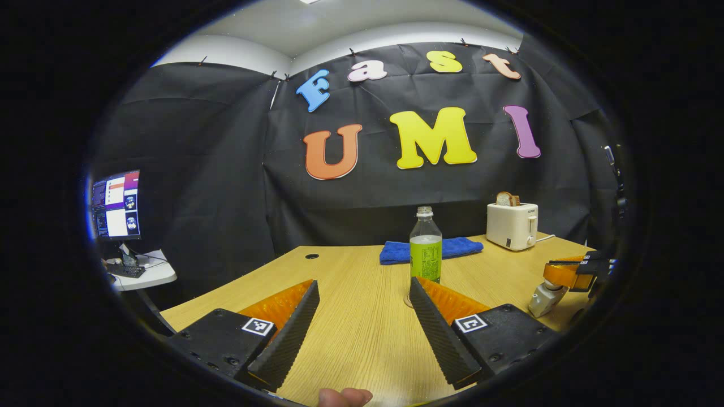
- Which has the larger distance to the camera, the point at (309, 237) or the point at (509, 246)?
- I'd go with the point at (309, 237).
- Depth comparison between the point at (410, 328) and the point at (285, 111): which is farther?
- The point at (285, 111) is further.
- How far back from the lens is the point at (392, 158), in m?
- Somewhere near 0.688 m.
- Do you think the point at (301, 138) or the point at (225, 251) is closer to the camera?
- The point at (225, 251) is the nearer one.
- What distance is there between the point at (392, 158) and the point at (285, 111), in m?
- Best guess: 0.728 m.
